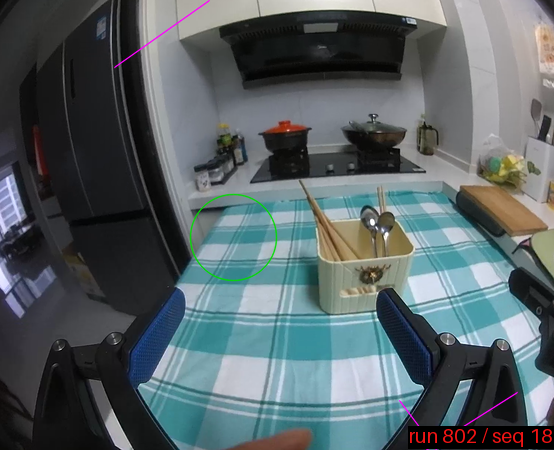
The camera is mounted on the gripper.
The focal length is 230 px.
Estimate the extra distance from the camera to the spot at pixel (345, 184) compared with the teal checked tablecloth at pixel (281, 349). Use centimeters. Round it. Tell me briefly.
44 centimetres farther.
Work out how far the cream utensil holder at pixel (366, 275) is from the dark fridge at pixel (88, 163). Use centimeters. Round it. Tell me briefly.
Best guess: 118 centimetres.
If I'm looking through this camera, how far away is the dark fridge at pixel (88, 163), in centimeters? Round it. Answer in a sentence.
The depth is 78 centimetres.
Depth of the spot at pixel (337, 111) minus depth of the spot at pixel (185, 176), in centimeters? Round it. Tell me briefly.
Just about 29 centimetres.
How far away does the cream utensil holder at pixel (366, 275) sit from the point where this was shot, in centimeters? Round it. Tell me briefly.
Close to 32 centimetres.
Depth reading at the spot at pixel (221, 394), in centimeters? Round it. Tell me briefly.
Depth: 26 centimetres.
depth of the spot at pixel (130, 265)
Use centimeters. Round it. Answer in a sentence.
The spot at pixel (130, 265) sits about 103 centimetres away.
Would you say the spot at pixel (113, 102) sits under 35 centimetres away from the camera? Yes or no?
No.
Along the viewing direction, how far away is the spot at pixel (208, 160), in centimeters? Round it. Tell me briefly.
107 centimetres or so.
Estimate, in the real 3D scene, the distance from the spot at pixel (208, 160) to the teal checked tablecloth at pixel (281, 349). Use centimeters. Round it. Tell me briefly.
approx 97 centimetres
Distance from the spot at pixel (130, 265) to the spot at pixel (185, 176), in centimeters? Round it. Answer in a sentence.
It comes to 61 centimetres.
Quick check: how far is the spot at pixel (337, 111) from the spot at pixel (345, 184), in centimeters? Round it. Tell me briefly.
Roughly 63 centimetres.
